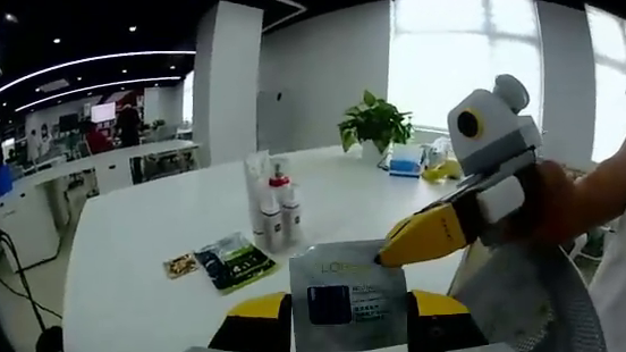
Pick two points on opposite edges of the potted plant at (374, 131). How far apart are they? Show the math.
Physical size: about 29.7 cm
Endpoints: (363, 152), (389, 103)
Size in the image = sqrt((389 - 363)^2 + (152 - 103)^2) = 55 px
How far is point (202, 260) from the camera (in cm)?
36.5
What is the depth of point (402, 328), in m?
0.104
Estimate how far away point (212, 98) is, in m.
2.301
